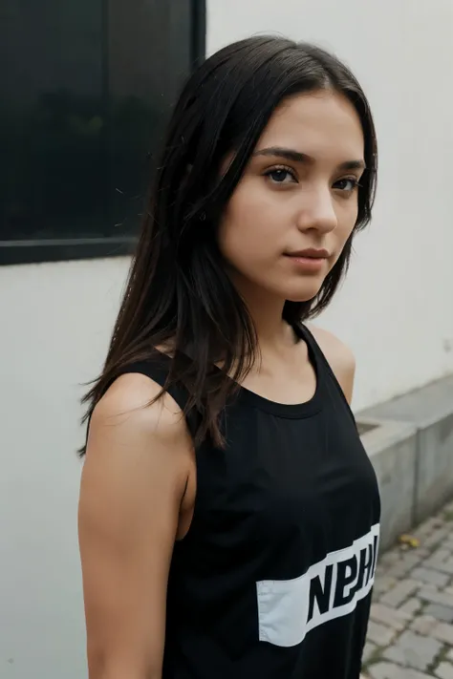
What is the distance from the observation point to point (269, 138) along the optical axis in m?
1.16

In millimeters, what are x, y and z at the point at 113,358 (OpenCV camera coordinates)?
(-200, 34, 1242)

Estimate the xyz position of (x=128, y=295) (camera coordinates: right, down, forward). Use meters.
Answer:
(-0.18, -0.08, 1.31)

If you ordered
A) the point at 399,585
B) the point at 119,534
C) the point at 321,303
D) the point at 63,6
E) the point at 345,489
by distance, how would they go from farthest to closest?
1. the point at 399,585
2. the point at 63,6
3. the point at 321,303
4. the point at 345,489
5. the point at 119,534

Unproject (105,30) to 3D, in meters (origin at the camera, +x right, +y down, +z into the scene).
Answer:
(-0.41, -1.06, 2.40)

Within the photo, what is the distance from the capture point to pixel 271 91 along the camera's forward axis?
1.15m

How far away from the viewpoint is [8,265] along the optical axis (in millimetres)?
2168

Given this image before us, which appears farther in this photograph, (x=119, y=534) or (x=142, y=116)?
(x=142, y=116)

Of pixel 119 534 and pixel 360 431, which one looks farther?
pixel 360 431

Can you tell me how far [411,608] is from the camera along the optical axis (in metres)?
3.51

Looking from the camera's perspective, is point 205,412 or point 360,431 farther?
point 360,431

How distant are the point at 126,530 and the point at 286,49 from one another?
2.75 ft

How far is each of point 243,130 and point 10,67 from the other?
124 centimetres

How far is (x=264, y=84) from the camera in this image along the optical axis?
3.80 feet

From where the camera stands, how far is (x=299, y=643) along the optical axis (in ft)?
3.96

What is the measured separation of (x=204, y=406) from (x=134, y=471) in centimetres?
16

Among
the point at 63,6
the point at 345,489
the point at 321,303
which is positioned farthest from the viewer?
the point at 63,6

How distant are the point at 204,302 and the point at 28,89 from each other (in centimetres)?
129

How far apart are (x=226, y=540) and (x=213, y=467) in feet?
0.38

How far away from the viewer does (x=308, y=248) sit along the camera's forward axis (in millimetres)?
1186

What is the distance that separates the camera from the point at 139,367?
44.6 inches

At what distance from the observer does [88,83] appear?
2357 millimetres

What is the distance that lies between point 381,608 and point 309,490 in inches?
104
